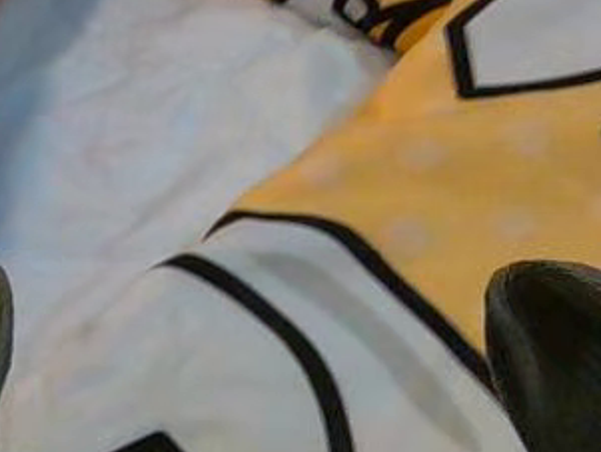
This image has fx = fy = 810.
[INFO] depth to the surface at (x=544, y=317): 95 millimeters
[INFO] 3D distance between the surface at (x=558, y=399) and the surface at (x=584, y=147): 144 millimeters
[INFO] the surface at (x=98, y=229) z-depth: 247 millimeters
[INFO] depth at the surface at (x=332, y=313): 203 millimeters
[INFO] the surface at (x=104, y=241) camera range: 242 millimeters
[INFO] spatial distance the surface at (x=104, y=241) to the surface at (x=498, y=191): 114 millimeters
